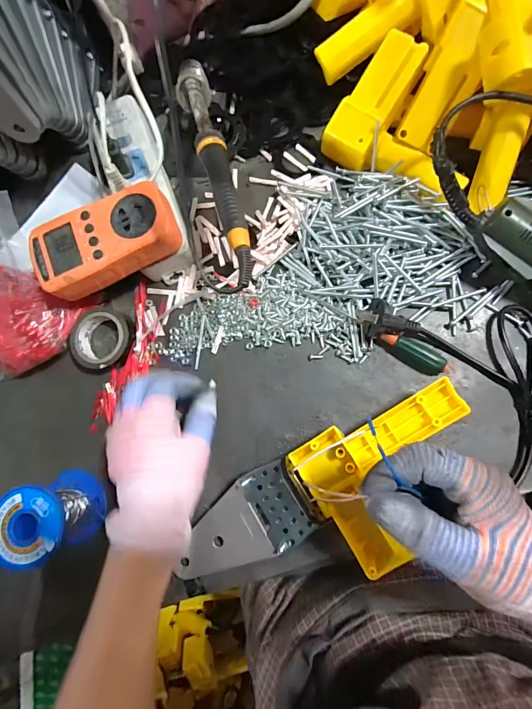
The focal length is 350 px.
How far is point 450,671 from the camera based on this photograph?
22.8 centimetres

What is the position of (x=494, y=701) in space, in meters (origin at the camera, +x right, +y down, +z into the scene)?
(0.134, 0.203, 0.198)

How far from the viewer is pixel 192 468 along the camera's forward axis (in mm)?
259

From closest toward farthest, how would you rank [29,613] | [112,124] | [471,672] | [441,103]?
[471,672] → [441,103] → [29,613] → [112,124]

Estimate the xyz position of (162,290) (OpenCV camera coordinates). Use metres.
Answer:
(-0.106, -0.066, 0.362)

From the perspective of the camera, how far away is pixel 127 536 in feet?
0.809

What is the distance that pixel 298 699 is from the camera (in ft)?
1.073

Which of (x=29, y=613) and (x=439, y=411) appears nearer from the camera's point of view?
(x=439, y=411)

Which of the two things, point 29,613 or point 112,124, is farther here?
point 112,124

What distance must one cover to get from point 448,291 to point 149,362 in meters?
0.299

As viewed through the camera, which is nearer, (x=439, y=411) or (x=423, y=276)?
(x=439, y=411)

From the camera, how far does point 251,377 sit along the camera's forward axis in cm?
34.0

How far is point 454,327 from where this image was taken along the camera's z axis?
1.038 feet

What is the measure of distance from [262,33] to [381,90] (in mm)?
149

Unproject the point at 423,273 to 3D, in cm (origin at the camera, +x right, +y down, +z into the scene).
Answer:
(15.1, -7.7, 31.9)

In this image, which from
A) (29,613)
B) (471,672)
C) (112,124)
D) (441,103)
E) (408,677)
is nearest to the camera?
(471,672)

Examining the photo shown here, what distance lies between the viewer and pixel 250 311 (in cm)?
33.9

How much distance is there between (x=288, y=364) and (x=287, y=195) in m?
0.173

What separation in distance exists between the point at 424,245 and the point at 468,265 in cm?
5.2

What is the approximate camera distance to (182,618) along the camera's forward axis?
0.727 metres

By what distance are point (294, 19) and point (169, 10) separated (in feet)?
0.466

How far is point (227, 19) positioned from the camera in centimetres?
37.0

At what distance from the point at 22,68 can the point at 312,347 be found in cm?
34.7
